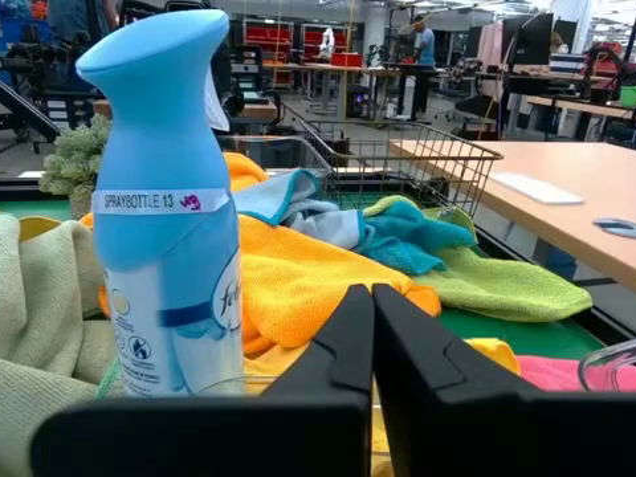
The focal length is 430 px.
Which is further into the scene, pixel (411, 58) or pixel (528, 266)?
pixel (411, 58)
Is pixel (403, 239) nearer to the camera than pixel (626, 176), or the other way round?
pixel (403, 239)
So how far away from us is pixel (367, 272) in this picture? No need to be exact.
0.37 m
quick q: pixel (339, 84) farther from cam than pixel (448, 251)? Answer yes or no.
yes
